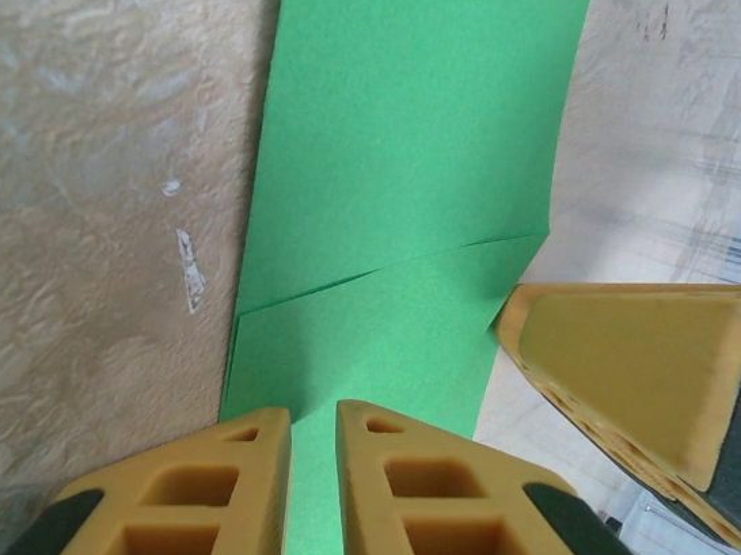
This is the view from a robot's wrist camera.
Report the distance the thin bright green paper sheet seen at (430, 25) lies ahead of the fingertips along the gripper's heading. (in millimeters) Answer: 26 millimeters
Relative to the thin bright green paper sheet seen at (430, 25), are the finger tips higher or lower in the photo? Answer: Lower
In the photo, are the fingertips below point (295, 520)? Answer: No
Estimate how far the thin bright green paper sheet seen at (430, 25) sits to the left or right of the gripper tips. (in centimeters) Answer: Right: 2.1 centimeters
